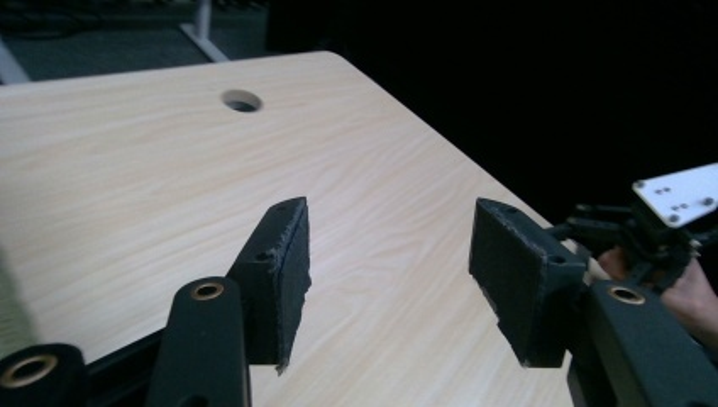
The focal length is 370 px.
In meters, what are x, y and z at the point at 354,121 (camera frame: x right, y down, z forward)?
(-0.006, -0.116, 0.518)

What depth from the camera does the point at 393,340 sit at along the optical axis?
1.021ft

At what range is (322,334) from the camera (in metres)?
0.292

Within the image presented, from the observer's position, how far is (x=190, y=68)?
1.541 feet

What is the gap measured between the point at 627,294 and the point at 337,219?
32.3cm

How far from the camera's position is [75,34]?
1546 mm

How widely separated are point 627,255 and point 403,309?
24.8 centimetres

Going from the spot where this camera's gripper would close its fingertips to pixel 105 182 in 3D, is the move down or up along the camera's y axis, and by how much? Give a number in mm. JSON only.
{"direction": "up", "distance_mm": 26}

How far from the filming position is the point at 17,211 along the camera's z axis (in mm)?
275

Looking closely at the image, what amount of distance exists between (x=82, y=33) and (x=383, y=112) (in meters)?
1.697

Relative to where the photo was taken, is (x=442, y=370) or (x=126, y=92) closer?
(x=442, y=370)

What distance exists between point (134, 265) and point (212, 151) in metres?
0.149

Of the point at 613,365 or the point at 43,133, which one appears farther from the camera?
the point at 43,133

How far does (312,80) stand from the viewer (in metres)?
0.554

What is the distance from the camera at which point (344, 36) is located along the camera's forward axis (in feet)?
5.362

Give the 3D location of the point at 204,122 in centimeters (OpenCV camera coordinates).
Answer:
(-17.3, -9.0, 40.9)

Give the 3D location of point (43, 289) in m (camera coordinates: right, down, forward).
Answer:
(-0.213, 0.057, 0.246)

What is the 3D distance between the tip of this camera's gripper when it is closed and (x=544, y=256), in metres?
0.049

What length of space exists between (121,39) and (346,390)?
192.8 cm

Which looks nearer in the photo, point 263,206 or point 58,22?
point 263,206

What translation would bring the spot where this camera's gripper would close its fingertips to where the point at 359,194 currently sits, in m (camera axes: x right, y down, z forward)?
(-0.009, -0.018, 0.307)

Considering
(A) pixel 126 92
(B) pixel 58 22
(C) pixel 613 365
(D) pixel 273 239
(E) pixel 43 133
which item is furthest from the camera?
(B) pixel 58 22

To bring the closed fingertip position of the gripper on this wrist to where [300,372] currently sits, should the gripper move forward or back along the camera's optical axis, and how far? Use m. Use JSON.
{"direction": "forward", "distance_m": 0.153}

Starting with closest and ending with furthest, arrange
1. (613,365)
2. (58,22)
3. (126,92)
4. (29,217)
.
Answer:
(613,365), (29,217), (126,92), (58,22)

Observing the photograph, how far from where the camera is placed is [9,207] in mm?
274

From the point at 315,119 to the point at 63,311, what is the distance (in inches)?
13.31

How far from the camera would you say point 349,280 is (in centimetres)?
33.6
